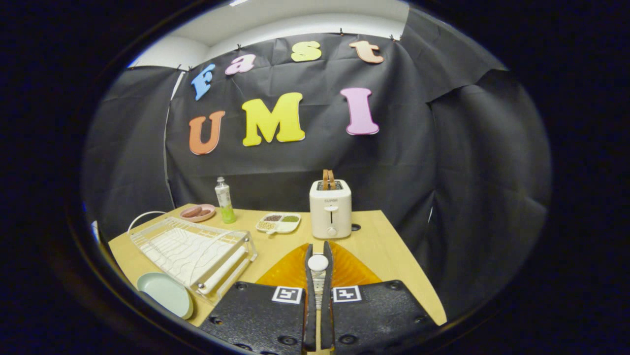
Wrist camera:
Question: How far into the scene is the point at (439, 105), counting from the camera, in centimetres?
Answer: 53.7 cm

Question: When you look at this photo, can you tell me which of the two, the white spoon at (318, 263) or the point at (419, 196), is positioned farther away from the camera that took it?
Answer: the point at (419, 196)

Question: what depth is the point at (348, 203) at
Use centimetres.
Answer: 42.9 cm

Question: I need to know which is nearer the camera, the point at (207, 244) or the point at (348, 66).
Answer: the point at (207, 244)

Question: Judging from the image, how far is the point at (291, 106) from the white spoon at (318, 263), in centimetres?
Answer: 80.0 cm

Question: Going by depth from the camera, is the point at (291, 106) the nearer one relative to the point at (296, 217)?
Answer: no

